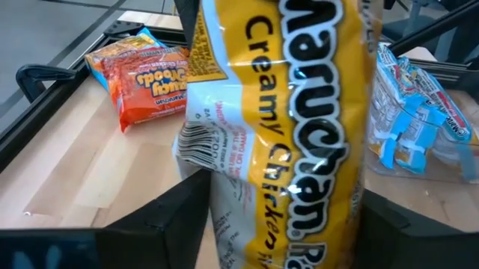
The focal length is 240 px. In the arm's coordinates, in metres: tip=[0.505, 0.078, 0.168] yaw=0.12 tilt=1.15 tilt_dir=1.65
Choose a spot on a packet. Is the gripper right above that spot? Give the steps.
Packet: pixel (299, 127)
Going straight down, the gripper lands at: (263, 178)
Gap right in the image ≈ 0.002 m
Gap up in the image ≈ -0.016 m (measured parallel to the ground, though from here the point appears above the landing spot)
Image right, in the arm's axes = (cos(yaw), sin(yaw)) = (cos(0.12), sin(0.12)) = (0.993, 0.120)
Image up, in the arm's axes = (-sin(yaw), cos(yaw)) = (-0.120, 0.993)
Move = gap right × image right + gap up × image up = 0.002 × (0.993, 0.120) + (-0.016) × (-0.120, 0.993) = (0.004, -0.016) m
Goal = tip + move = (0.505, 0.078) + (0.004, -0.016) = (0.509, 0.062) m
Distance to move = √(0.004² + (-0.016)²) = 0.016 m
Lined up (within 0.02 m)? 0.016 < 0.02, so yes
